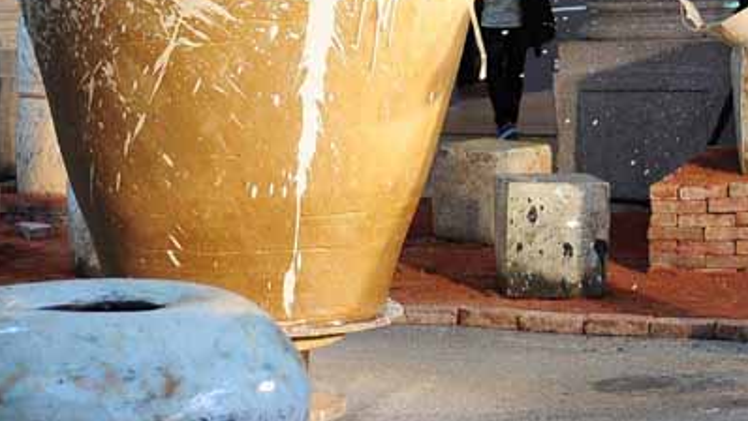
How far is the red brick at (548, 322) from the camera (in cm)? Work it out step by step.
Endpoints: (519, 321), (583, 323)
Physical size ≈ 23.1 cm
Apparent size = sqrt((583 - 519)^2 + (323 - 321)^2) = 64 px
Focal length ≈ 2010 px
Depth = focal length * physical size / apparent size = 2010 * 23.1 / 64 = 725.5 cm
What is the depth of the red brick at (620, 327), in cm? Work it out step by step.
Endpoints: (583, 325), (647, 325)
Physical size ≈ 22.6 cm
Apparent size = 647 - 583 = 64 px
Depth = focal length * physical size / apparent size = 2010 * 22.6 / 64 = 709.8 cm
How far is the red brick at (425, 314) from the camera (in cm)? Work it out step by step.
Endpoints: (402, 315), (458, 315)
Physical size ≈ 20.7 cm
Apparent size = 458 - 402 = 56 px
Depth = focal length * physical size / apparent size = 2010 * 20.7 / 56 = 743.0 cm
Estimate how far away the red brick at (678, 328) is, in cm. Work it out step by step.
Endpoints: (649, 327), (715, 329)
Physical size ≈ 23.1 cm
Apparent size = sqrt((715 - 649)^2 + (329 - 327)^2) = 66 px
Depth = focal length * physical size / apparent size = 2010 * 23.1 / 66 = 703.5 cm
